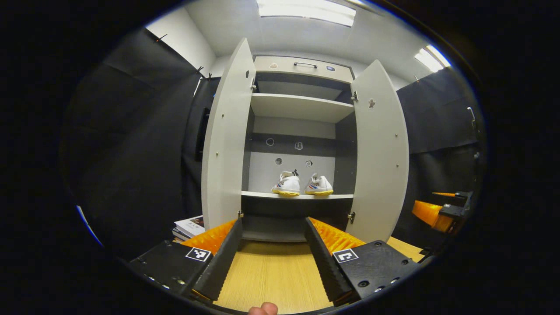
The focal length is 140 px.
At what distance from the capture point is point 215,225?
0.788 ft

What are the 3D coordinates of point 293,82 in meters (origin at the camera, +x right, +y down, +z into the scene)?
(0.067, -0.410, 0.553)

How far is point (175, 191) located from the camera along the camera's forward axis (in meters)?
0.698

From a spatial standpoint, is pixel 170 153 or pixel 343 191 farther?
pixel 170 153

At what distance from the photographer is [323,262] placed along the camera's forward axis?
0.069 meters

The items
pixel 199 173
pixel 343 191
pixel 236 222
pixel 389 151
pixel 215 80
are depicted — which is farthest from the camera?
pixel 215 80

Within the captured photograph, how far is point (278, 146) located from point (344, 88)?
0.474m

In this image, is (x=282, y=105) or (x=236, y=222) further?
(x=282, y=105)

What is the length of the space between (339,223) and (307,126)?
1.874 ft

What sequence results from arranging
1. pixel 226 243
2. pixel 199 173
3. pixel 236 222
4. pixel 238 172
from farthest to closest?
pixel 199 173
pixel 238 172
pixel 236 222
pixel 226 243

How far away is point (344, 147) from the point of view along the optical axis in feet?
1.954

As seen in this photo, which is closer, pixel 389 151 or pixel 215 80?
pixel 389 151

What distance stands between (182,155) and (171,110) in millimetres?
351

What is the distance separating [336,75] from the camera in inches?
18.89

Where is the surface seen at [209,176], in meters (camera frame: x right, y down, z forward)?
(-0.125, 0.033, 0.231)

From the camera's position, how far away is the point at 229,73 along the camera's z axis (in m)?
0.242

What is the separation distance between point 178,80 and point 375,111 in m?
1.147

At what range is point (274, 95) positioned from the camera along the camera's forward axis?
0.488 m

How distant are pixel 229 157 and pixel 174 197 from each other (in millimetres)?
709

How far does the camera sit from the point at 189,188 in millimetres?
768

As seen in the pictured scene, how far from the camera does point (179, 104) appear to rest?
71.1cm

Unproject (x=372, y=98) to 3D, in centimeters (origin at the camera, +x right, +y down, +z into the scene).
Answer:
(30.7, -23.1, 34.2)

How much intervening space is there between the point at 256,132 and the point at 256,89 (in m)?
0.248
